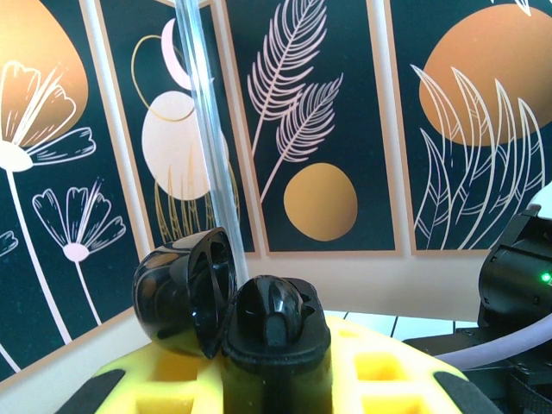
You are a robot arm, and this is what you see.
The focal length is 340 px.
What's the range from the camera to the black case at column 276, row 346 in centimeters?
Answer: 6.4 cm.
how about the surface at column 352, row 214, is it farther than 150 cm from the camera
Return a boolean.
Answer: False
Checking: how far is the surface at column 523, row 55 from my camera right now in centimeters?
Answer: 55.6 cm.
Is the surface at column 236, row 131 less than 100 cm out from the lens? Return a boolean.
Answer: True
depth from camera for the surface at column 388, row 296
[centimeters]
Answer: 74.6 cm.
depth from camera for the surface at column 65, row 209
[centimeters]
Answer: 54.7 cm.
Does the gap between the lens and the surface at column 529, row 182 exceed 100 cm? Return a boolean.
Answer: False
